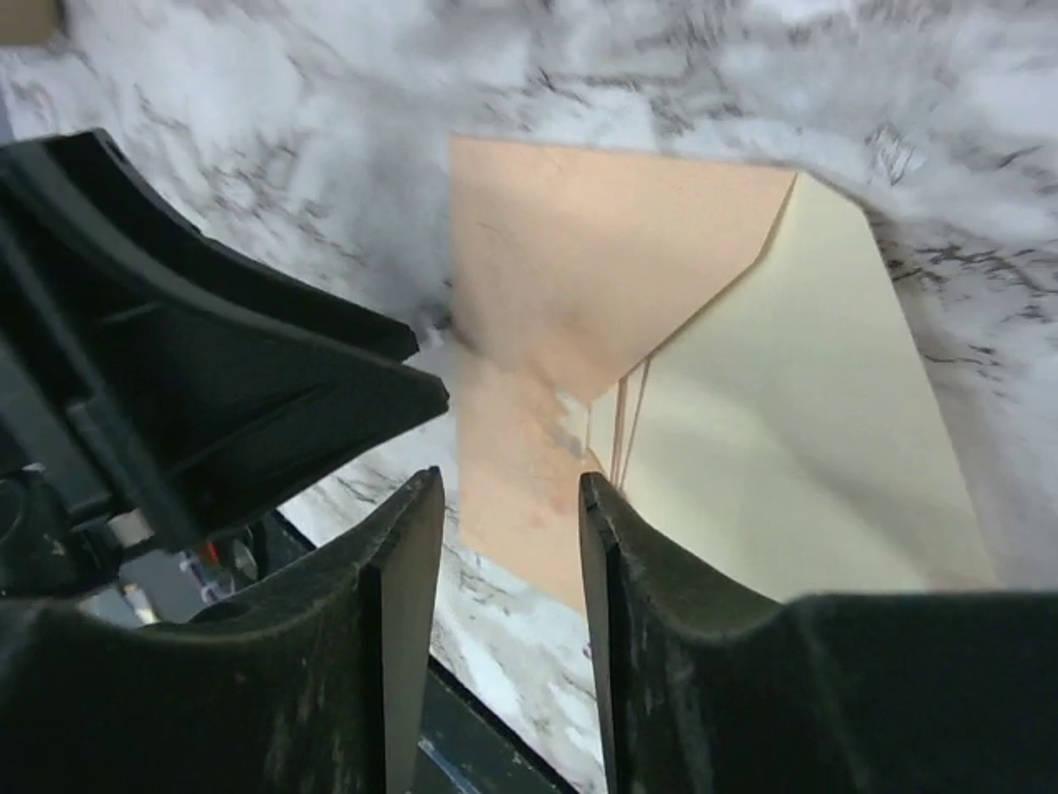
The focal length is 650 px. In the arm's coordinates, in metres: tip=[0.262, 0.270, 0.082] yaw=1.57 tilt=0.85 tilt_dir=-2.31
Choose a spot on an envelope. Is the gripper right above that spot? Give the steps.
Envelope: at (681, 330)
Spot straight below the gripper: (644, 415)
Offset right in the picture ≈ 0.011 m
Offset up in the picture ≈ 0.027 m
Picture right, in the arm's axes = (cos(yaw), sin(yaw)) = (cos(1.57), sin(1.57)) = (0.001, 1.000)
Picture up, in the arm's axes = (-sin(yaw), cos(yaw)) = (-1.000, 0.001)
Move = offset right * picture right + offset up * picture up = 0.011 * (0.001, 1.000) + 0.027 * (-1.000, 0.001) = (-0.027, 0.011) m
Target = tip + move = (0.262, 0.270) + (-0.027, 0.011) = (0.235, 0.281) m
Length of the move = sqrt((-0.027)^2 + 0.011^2) = 0.029 m
Lined up (within 0.02 m)? 0.029 >= 0.02, so no
